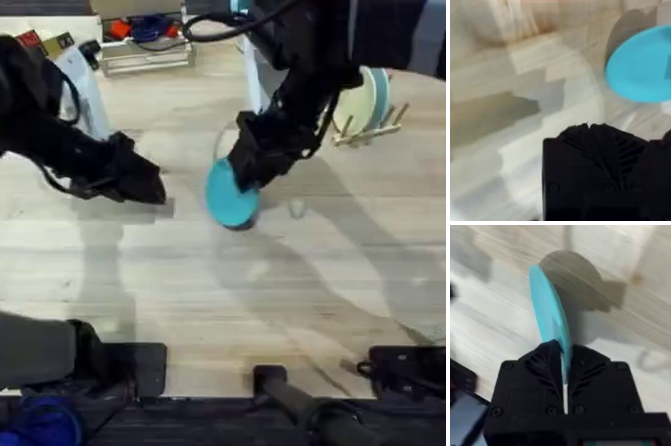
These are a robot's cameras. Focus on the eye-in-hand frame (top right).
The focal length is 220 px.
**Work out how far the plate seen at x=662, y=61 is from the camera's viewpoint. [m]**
0.258 m.

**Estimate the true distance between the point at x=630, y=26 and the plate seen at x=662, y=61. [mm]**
53 mm.

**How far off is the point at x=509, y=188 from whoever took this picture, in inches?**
10.1 in.

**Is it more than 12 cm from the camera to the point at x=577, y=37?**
Yes.

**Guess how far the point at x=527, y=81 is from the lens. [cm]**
19.9 cm.

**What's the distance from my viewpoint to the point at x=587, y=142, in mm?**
171 mm.

